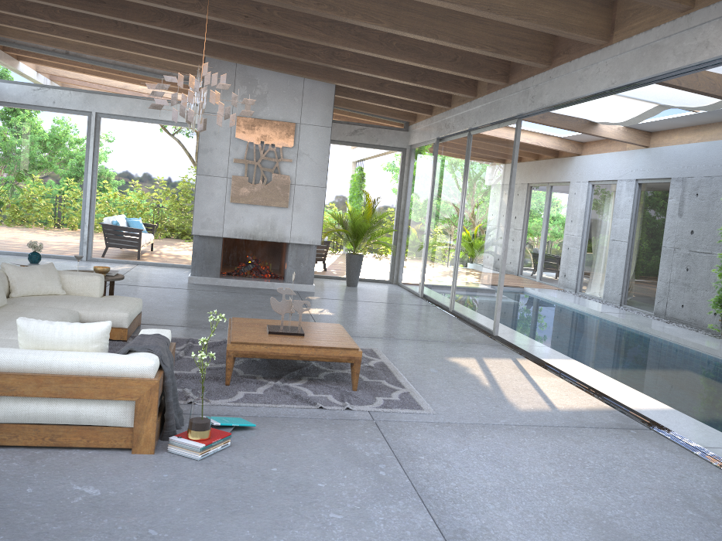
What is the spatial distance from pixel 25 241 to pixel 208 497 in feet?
34.8

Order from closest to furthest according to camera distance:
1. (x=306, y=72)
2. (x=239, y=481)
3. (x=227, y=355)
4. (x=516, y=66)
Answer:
1. (x=239, y=481)
2. (x=227, y=355)
3. (x=516, y=66)
4. (x=306, y=72)

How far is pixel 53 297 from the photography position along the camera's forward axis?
21.7 feet

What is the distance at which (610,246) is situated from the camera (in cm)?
1377

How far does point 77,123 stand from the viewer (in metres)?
12.3

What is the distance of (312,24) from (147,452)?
18.5 feet

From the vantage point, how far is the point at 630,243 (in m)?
13.2

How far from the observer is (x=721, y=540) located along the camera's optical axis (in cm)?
337

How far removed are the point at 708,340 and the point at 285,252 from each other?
22.1 ft

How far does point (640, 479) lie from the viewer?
13.5 ft

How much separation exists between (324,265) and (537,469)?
9.54 meters

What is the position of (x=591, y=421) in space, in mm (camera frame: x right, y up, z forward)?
(1767, -1158, 5238)

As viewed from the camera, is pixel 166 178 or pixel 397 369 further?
pixel 166 178

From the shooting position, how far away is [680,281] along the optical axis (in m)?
11.5

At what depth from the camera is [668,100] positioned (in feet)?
31.5

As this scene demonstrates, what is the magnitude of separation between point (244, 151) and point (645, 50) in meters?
6.70

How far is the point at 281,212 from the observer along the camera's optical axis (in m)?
11.0

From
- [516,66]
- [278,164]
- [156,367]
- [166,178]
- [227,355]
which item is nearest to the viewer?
[156,367]

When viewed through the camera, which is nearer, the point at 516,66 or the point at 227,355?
the point at 227,355

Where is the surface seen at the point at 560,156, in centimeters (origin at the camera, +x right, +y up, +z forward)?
(483, 276, 1646)

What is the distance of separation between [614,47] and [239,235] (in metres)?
6.62

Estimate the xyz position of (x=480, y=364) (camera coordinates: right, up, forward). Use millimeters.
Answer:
(1211, -948, 6913)

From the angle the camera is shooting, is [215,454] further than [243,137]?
No
